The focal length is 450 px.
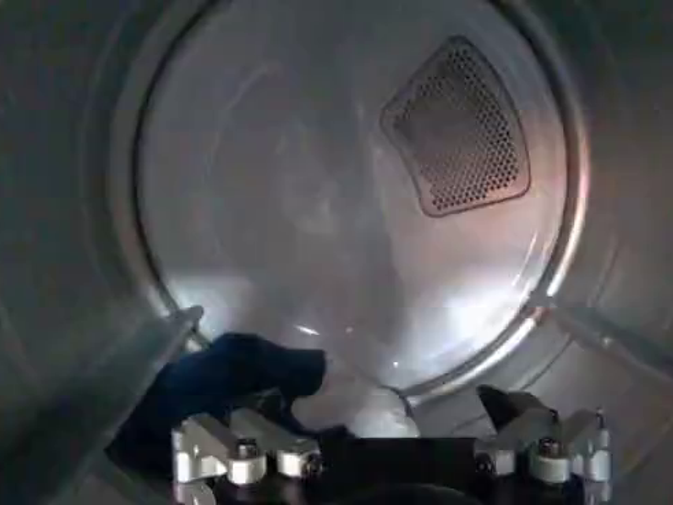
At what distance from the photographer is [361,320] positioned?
2.07 inches

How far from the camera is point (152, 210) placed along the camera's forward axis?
0.047m

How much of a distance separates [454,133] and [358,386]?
0.029 m

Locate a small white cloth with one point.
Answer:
[362,409]

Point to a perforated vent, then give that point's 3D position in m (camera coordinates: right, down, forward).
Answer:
[458,132], at (0.013, -0.013, 0.049)

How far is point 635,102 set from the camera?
39 millimetres

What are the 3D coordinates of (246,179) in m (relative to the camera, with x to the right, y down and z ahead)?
(-0.010, -0.008, 0.049)

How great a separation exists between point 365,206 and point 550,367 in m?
0.026

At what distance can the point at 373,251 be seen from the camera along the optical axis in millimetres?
52

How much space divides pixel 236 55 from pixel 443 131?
23mm

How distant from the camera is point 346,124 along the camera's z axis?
0.049 metres

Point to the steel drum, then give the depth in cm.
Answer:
(328, 206), 5.1 cm

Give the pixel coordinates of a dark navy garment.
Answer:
[211, 391]

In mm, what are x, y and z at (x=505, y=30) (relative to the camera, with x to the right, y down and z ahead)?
(17, -22, 44)

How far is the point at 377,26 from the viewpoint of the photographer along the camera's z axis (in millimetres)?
46

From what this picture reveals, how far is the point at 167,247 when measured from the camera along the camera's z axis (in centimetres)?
4.8

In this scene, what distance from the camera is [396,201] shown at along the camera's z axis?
51 millimetres
